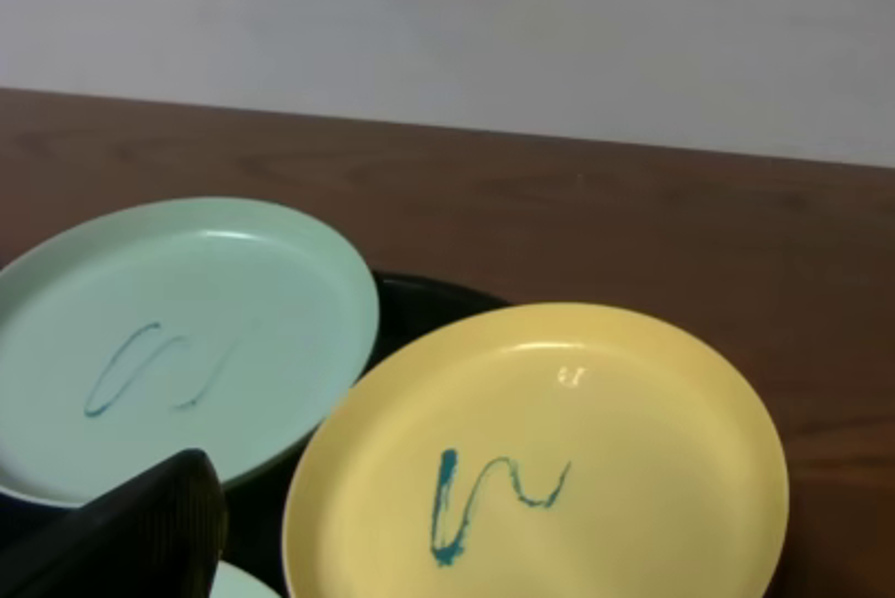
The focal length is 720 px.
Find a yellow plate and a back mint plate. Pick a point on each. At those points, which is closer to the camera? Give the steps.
Yellow plate: pixel (541, 471), depth ≈ 28.5 cm
Back mint plate: pixel (153, 371), depth ≈ 32.6 cm
Comparison: 28.5 < 32.6
Closer to the camera: yellow plate
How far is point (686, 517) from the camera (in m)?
0.263
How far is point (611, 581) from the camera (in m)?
0.246
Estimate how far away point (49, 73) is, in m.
0.649
